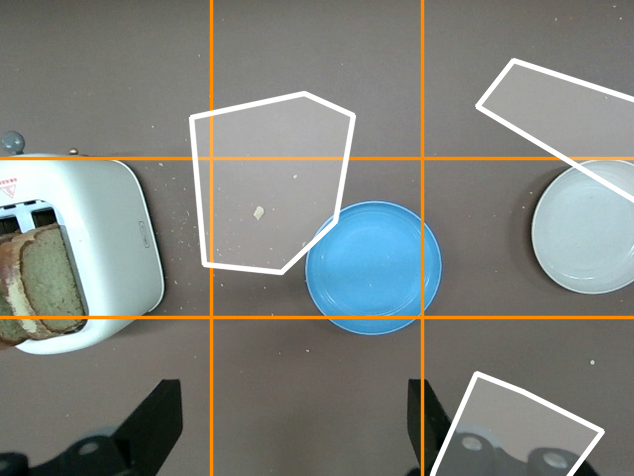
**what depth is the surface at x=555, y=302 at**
593 millimetres

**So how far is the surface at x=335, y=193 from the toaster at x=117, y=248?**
297 millimetres

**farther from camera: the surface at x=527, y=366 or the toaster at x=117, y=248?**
the surface at x=527, y=366

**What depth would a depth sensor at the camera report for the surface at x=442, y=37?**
538 millimetres

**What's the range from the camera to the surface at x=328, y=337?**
596 millimetres

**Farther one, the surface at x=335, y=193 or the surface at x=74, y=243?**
the surface at x=335, y=193

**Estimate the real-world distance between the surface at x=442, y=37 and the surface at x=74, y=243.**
540 millimetres

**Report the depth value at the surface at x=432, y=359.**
604 millimetres

